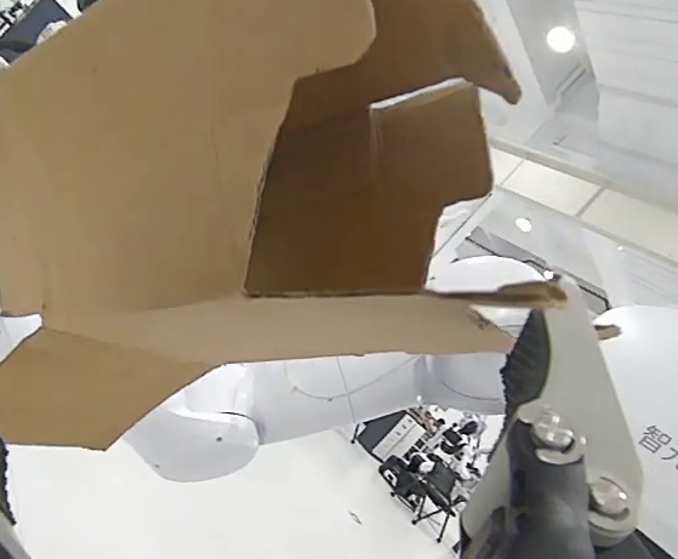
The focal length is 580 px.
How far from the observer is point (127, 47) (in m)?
0.131

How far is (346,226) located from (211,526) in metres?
2.962

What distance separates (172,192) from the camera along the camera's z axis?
0.432 feet

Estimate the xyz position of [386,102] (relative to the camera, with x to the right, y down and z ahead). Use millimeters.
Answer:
(13, -49, 164)

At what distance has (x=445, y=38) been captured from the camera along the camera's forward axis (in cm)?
12.3

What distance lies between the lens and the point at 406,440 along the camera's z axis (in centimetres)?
663.5

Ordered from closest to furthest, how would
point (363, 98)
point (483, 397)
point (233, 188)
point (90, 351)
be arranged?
point (233, 188) → point (363, 98) → point (90, 351) → point (483, 397)

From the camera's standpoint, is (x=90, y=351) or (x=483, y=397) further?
(x=483, y=397)

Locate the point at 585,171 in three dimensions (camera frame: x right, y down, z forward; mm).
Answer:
(2448, -1081, 6075)

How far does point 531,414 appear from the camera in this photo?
0.094 meters

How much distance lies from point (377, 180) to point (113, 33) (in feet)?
0.264

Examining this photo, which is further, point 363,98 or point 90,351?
point 90,351

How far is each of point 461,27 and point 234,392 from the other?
17.39 inches

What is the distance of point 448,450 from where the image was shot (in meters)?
6.585

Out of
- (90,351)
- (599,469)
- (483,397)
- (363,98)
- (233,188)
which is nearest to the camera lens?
(599,469)

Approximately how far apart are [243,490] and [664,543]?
340.2cm

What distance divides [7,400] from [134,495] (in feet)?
8.410

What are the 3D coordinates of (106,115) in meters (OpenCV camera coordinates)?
(-0.058, -0.041, 0.138)

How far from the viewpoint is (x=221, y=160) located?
0.123 m

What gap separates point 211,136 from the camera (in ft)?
0.405

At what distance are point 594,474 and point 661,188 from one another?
6.306 m

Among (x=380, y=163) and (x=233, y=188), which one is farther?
(x=380, y=163)

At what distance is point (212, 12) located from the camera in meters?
0.119
